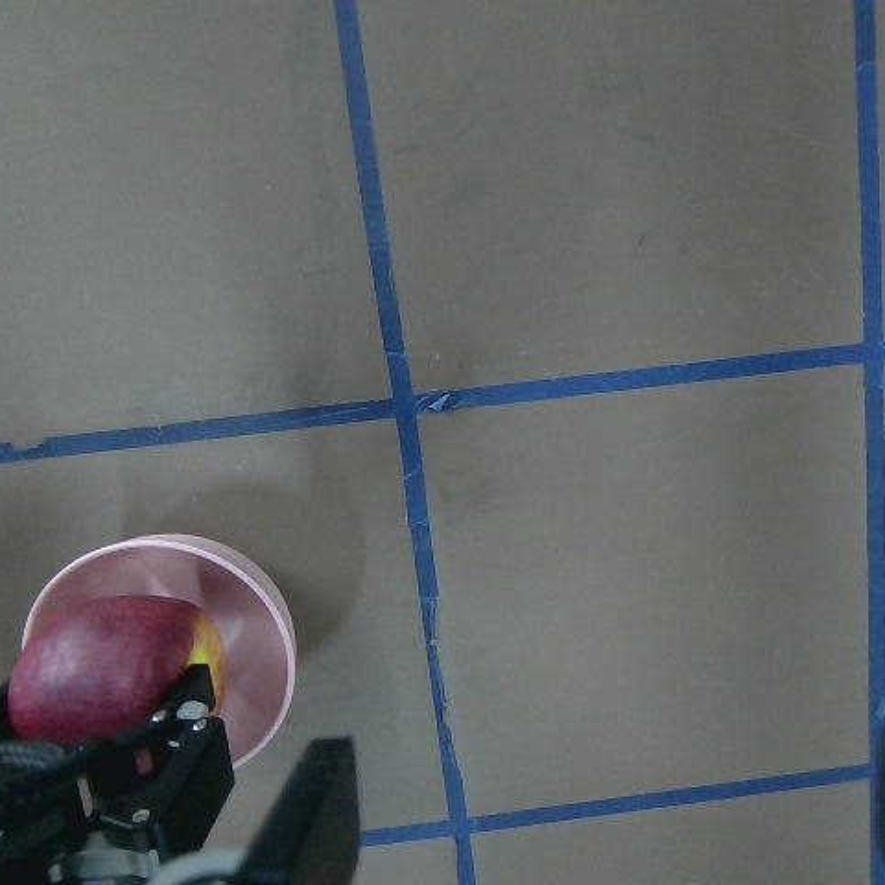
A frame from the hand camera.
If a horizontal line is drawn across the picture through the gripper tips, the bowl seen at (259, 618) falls above it.
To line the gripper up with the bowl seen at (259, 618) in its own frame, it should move 6.1 in to the left and 2.1 in down.
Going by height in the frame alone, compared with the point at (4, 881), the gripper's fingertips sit higher.
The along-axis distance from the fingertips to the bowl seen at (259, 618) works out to 10.0 in.
